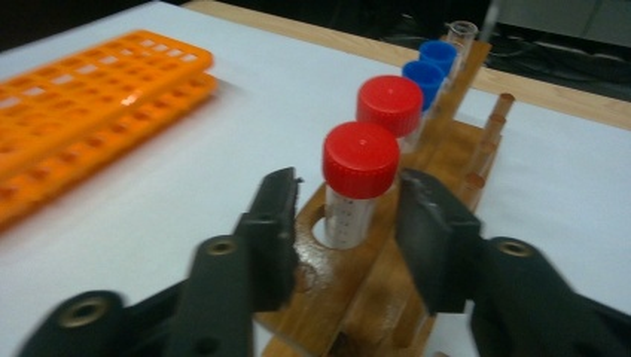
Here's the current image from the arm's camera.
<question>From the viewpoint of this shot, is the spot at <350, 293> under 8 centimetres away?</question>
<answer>No</answer>
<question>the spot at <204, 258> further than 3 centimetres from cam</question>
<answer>Yes</answer>
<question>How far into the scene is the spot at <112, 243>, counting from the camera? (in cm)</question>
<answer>Its depth is about 22.2 centimetres.</answer>
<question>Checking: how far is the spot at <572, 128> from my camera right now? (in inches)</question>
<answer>Roughly 11.7 inches.</answer>
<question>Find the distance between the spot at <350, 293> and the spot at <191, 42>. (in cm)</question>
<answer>About 45.3 centimetres.</answer>
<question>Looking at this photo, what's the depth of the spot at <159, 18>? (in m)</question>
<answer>Its depth is about 0.517 metres.</answer>
